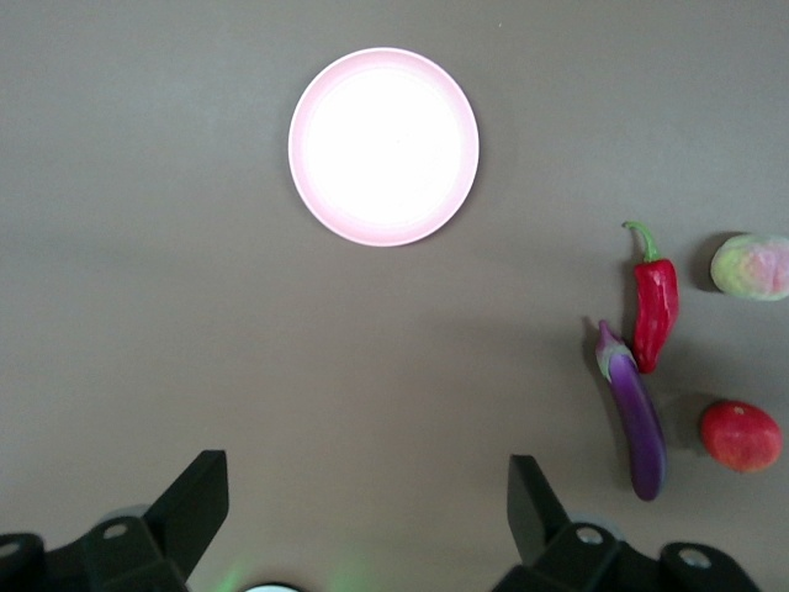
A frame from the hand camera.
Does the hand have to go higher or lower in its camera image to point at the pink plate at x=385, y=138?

up

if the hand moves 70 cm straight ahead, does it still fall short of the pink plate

no

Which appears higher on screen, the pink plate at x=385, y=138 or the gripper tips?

the pink plate at x=385, y=138

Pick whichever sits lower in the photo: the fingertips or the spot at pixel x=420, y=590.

the spot at pixel x=420, y=590

